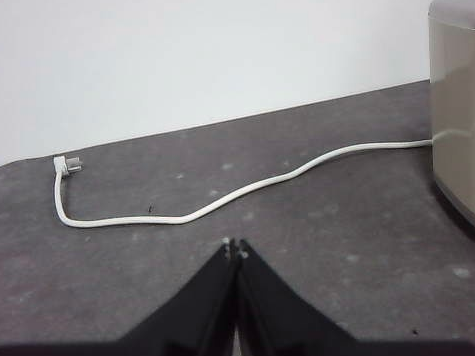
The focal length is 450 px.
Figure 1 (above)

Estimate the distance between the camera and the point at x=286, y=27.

727 mm

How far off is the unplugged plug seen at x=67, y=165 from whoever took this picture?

695 mm

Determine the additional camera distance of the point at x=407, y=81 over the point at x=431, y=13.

421 mm

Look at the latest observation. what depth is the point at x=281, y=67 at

755 mm

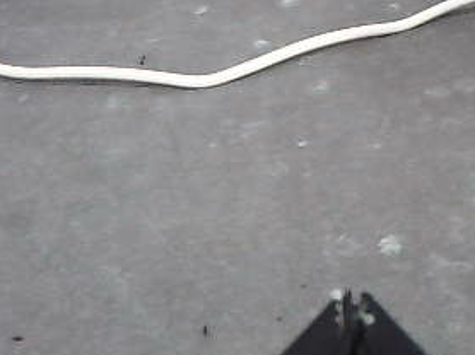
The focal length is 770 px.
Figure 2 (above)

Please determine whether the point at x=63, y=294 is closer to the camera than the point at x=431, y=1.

yep

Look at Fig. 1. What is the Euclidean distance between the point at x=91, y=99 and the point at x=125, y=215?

307 mm

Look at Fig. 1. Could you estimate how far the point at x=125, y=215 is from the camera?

532 mm

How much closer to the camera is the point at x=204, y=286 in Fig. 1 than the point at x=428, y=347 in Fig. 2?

170 mm

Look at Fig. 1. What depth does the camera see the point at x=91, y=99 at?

757 mm

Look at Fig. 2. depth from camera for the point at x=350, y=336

112 mm

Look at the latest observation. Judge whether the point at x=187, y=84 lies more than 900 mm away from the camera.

nope

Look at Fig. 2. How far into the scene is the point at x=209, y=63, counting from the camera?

496 mm

